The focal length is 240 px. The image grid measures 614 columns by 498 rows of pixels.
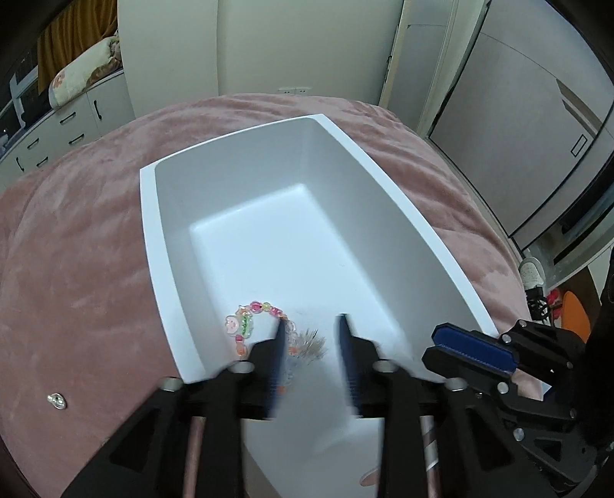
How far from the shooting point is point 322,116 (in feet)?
0.666

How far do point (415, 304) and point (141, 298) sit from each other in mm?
262

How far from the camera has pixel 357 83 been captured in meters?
0.968

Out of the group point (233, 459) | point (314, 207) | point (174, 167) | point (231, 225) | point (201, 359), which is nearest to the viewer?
point (233, 459)

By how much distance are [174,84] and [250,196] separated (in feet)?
2.834

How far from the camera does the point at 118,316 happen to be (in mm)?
183

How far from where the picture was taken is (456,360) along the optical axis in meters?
0.098

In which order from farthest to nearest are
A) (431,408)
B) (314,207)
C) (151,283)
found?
(314,207)
(151,283)
(431,408)

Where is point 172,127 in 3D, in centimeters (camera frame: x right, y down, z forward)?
(-23.8, -23.7, 30.8)

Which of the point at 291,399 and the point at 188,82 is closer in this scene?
the point at 291,399

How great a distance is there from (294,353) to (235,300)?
0.074 m

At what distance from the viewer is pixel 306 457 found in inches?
6.11

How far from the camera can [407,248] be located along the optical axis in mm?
167

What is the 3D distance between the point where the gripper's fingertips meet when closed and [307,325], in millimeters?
85

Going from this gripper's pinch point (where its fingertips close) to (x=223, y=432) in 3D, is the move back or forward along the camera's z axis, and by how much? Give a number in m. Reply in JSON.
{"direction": "back", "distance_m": 0.083}

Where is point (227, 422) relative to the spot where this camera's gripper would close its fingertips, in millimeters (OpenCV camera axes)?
(-23, 9, -78)

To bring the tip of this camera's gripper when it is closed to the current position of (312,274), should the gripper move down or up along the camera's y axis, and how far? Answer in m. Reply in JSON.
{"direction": "up", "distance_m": 0.024}

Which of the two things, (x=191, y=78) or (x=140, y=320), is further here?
(x=191, y=78)

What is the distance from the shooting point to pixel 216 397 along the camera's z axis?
61mm

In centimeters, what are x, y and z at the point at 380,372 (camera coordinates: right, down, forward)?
(2.5, 3.9, 7.4)

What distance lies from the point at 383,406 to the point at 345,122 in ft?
1.315

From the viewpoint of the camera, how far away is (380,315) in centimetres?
22.3

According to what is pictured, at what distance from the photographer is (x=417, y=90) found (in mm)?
1040

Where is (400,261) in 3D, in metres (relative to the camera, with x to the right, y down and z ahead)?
(0.074, -0.002, 0.180)

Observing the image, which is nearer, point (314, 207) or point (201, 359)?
point (201, 359)

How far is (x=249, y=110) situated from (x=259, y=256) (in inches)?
11.63

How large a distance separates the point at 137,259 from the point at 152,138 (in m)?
0.236
